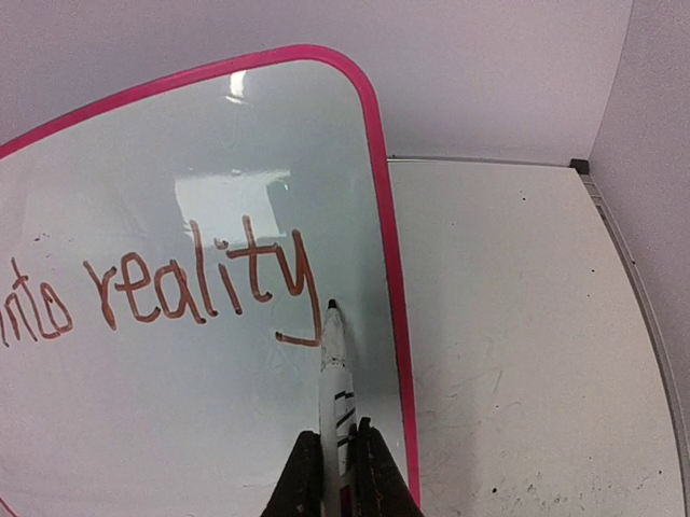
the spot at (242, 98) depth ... 12.6 centimetres
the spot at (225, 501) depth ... 16.7 centimetres
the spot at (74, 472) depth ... 16.3 centimetres
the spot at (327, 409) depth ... 9.6 centimetres
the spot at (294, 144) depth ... 13.2 centimetres
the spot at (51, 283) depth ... 13.8 centimetres
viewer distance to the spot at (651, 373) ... 25.5 centimetres
